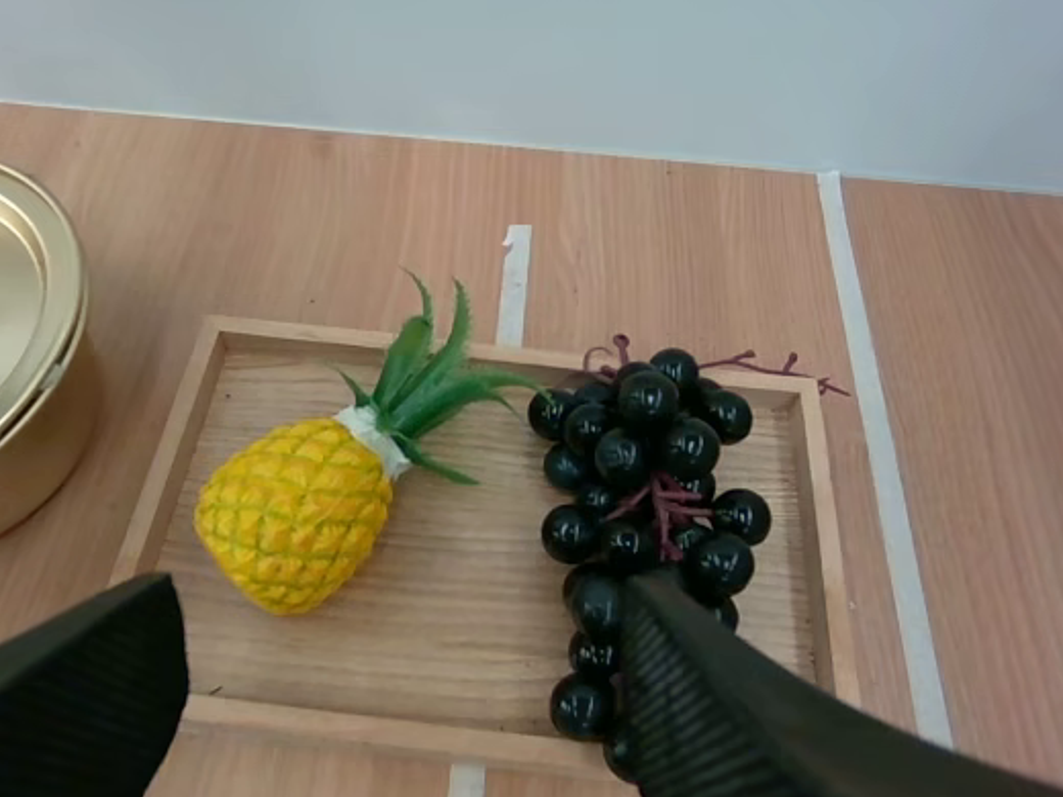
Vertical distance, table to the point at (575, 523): 4 centimeters.
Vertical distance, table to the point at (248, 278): 0 centimeters.
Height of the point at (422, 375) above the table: 6 centimeters.
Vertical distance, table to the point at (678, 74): 5 centimeters.
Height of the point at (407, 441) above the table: 6 centimeters.
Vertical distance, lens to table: 30 centimeters.
